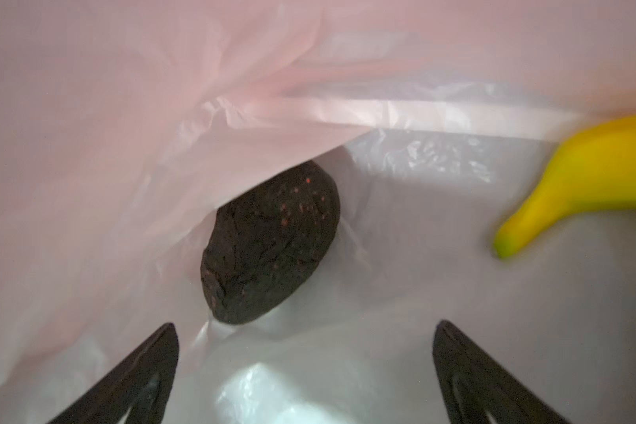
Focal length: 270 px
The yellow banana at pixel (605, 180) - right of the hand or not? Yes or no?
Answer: Yes
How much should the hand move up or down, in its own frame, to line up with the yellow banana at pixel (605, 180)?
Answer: Seen from the wrist camera, the yellow banana at pixel (605, 180) sits off the gripper axis vertically, at 4.6 cm up.
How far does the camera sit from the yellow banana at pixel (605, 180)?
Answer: The z-distance from the camera to the yellow banana at pixel (605, 180) is 9.8 cm.
